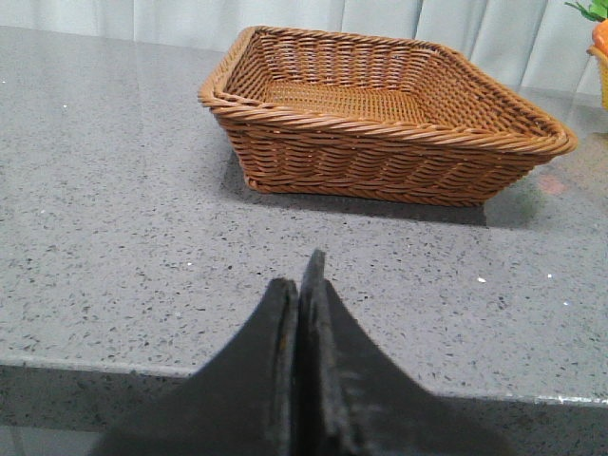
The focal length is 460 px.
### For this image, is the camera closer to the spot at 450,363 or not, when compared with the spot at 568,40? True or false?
True.

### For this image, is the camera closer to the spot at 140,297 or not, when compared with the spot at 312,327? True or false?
False.

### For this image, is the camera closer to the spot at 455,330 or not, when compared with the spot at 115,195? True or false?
True.

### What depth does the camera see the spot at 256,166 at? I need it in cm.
30.8

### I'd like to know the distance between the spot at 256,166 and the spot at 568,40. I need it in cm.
65.7

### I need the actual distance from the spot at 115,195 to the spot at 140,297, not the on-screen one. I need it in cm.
10.5

